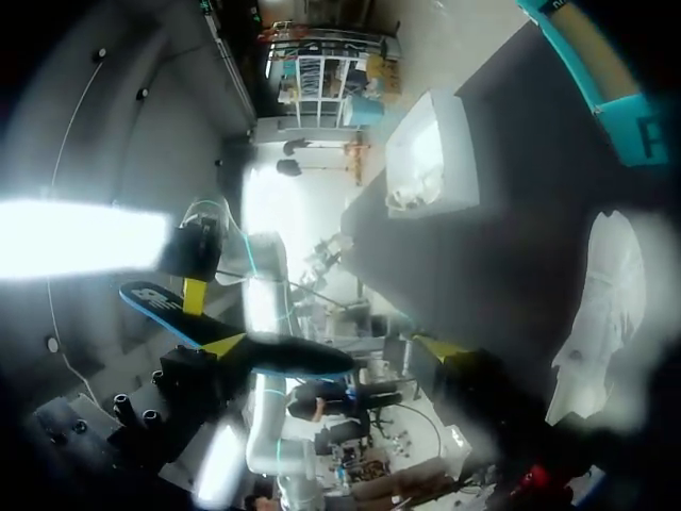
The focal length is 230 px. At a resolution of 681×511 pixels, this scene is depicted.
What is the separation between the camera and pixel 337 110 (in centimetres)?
430.7

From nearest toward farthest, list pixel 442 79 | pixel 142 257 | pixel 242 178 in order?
pixel 442 79, pixel 142 257, pixel 242 178

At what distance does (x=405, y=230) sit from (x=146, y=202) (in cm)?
309.7

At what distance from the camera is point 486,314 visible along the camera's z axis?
39.3cm

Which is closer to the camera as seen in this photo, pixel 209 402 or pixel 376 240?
pixel 209 402

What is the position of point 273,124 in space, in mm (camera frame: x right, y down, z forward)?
(-1400, -3189, 4524)

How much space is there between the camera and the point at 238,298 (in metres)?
5.040

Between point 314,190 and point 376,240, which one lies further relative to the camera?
point 314,190

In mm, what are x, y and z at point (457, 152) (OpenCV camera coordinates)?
(268, -229, 394)

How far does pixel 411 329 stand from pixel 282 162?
3.999m

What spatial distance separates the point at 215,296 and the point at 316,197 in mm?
2955

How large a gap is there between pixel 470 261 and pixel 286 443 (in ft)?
2.145

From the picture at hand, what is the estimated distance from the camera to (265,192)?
4652mm

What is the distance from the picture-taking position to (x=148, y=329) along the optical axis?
2016 mm

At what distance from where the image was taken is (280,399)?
551 millimetres

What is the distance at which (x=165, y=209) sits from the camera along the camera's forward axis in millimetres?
2606

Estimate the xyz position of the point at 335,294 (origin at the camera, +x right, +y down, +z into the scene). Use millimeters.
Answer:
(57, 791, 4945)

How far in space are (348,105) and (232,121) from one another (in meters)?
2.634

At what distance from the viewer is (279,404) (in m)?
0.542

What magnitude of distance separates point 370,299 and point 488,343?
407.7 cm

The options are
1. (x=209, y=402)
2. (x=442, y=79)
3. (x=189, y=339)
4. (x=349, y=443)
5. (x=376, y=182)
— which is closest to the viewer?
(x=209, y=402)

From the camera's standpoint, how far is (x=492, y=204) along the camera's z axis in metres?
0.371
